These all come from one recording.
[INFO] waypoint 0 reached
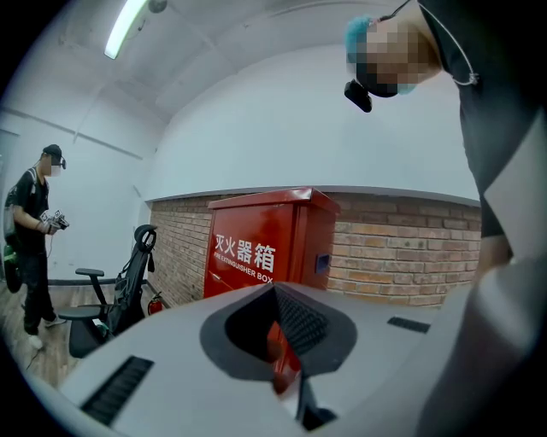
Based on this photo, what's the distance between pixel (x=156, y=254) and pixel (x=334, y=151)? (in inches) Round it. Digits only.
89
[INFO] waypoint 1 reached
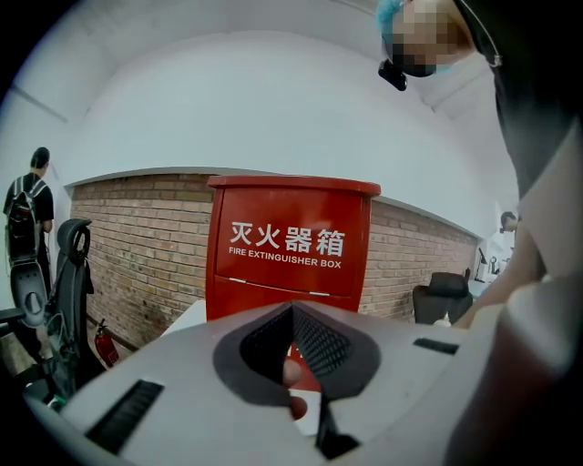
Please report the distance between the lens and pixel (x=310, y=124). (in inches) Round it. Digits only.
23
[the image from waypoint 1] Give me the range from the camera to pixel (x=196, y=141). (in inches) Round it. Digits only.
20
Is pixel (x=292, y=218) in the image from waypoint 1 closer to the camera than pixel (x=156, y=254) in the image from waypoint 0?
yes
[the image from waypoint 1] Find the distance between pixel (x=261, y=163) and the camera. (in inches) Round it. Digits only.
22
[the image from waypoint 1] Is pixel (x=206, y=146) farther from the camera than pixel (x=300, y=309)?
yes
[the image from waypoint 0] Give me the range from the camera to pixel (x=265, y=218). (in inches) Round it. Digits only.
9
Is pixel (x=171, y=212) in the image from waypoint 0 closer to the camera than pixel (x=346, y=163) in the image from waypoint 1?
no
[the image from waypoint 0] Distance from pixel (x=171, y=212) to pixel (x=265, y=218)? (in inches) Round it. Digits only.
64
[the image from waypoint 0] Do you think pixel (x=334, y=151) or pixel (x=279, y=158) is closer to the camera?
pixel (x=334, y=151)
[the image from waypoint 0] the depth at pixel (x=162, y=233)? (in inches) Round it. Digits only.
54
